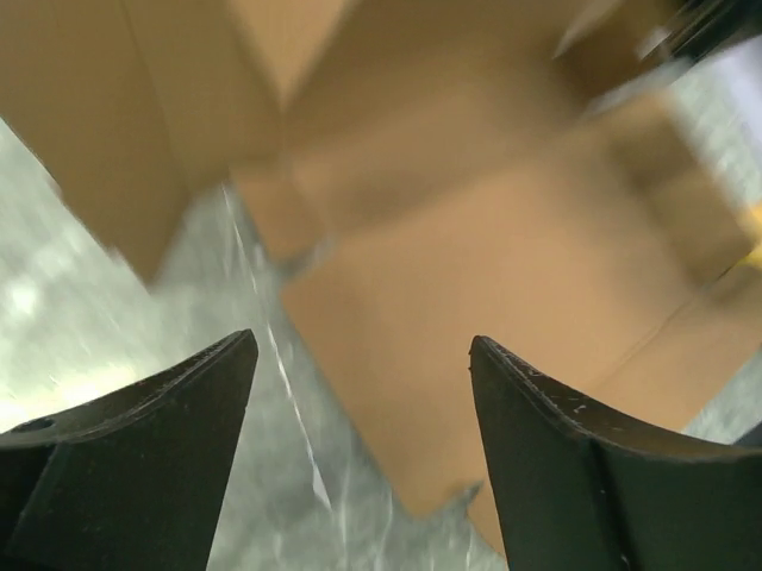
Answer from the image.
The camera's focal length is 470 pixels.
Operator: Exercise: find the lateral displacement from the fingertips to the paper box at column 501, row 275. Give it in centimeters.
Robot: Estimate: 9.4 centimeters to the right.
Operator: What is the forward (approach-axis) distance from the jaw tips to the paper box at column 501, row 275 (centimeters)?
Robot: About 14.5 centimeters, forward only.
